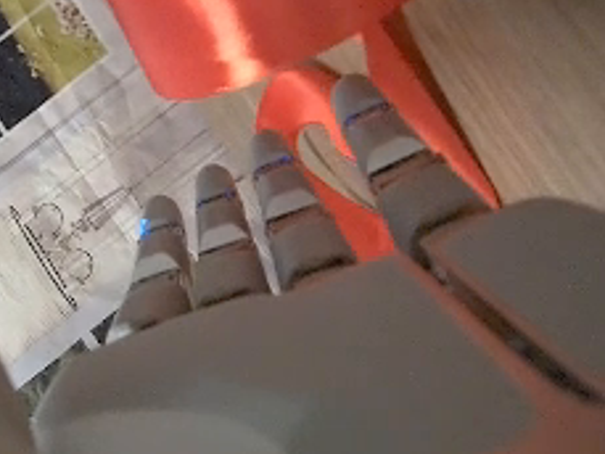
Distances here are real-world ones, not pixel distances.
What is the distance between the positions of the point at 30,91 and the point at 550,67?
46.5 cm

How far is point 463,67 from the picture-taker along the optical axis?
0.683ft

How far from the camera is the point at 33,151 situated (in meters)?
0.52

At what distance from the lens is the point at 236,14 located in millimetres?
125

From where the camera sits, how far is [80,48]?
527 millimetres

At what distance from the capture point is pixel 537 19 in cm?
17.4

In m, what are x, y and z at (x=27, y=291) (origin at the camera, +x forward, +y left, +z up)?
(0.513, 0.253, -0.059)

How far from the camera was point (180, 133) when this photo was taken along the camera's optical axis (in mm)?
563

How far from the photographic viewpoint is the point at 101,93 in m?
0.54

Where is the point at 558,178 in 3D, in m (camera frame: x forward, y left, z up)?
(0.210, -0.071, 0.015)

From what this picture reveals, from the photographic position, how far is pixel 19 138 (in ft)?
1.68

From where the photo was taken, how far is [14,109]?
0.51 m

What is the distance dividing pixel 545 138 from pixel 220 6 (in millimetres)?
116

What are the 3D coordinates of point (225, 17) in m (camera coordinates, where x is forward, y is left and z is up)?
(0.125, 0.016, 0.042)
